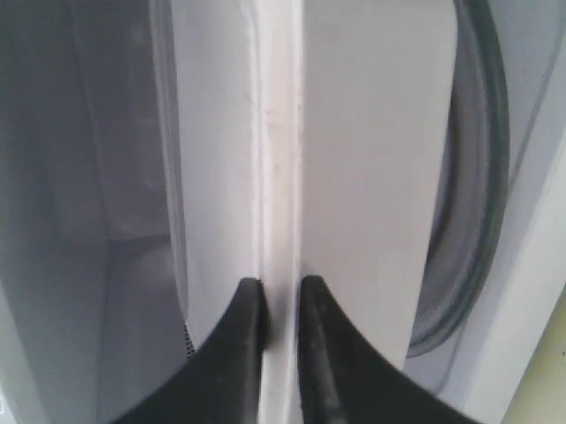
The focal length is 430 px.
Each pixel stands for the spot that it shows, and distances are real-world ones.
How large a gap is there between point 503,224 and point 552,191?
22 millimetres

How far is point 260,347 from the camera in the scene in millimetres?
102

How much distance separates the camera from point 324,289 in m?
0.11

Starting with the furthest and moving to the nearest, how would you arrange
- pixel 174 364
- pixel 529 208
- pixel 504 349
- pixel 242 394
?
pixel 174 364 > pixel 504 349 > pixel 529 208 > pixel 242 394

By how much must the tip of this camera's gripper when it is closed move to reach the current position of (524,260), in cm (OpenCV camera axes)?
(9.2, -0.7, 4.6)

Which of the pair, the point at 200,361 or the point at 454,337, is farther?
the point at 454,337

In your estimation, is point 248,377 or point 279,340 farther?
point 279,340

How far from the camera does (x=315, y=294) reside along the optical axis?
4.12 inches

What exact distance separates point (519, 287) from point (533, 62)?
0.09 meters

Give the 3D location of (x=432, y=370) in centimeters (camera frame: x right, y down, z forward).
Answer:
(7.6, 8.9, 22.1)

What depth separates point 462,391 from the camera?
0.21 m

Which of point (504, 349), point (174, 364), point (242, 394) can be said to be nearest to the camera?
point (242, 394)

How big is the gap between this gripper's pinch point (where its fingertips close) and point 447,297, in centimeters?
11.0

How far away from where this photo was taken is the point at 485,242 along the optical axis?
173mm

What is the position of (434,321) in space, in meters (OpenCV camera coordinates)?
(0.074, 0.062, 0.211)

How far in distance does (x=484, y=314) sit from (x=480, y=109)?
8.5 centimetres

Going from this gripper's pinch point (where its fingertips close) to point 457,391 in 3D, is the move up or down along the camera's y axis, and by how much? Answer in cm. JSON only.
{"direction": "down", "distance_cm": 6.2}

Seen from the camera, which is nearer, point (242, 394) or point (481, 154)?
point (242, 394)

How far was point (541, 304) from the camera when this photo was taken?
0.18 m

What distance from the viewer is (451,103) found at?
7.01 inches

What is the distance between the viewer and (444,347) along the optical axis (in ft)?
0.69

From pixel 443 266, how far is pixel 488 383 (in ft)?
0.20

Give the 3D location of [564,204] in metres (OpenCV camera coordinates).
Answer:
(0.099, 0.004, 0.154)

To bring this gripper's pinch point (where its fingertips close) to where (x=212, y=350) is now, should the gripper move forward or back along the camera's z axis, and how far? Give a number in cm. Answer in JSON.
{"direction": "back", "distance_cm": 3.9}

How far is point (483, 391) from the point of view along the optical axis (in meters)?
0.21

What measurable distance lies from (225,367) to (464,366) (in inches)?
6.43

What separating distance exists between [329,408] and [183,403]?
0.073ft
